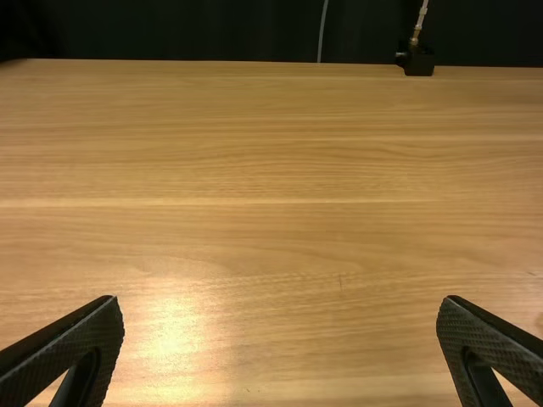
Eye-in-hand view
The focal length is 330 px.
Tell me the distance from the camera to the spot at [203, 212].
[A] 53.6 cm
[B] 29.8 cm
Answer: B
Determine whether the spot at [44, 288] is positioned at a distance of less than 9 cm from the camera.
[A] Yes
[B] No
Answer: B
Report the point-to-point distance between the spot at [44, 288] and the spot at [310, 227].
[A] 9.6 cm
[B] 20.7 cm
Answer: B
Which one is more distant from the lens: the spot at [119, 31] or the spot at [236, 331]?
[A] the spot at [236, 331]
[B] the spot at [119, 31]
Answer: B
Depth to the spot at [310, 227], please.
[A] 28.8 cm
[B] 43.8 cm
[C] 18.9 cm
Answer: A
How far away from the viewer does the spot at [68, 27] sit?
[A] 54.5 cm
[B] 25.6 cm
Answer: A
